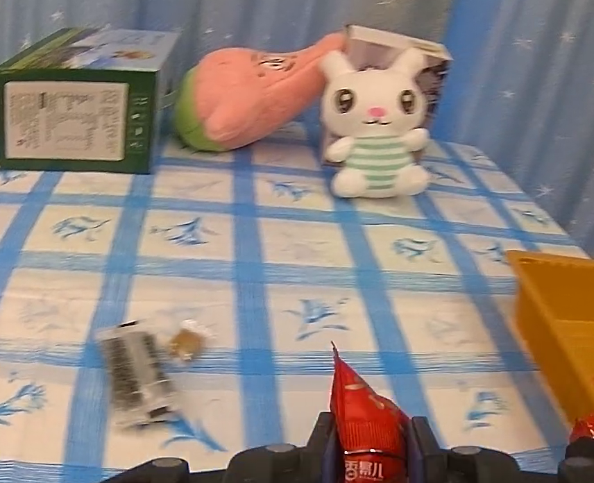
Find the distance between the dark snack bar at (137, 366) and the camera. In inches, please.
Approx. 13.4 in.
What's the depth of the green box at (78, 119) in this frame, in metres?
Approx. 0.560 m.
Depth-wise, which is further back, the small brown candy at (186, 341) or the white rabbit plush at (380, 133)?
The white rabbit plush.
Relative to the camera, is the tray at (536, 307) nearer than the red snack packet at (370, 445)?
No.
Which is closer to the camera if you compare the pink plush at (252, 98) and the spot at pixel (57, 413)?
The spot at pixel (57, 413).
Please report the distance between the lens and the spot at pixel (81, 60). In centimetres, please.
Approx. 55.5 cm.
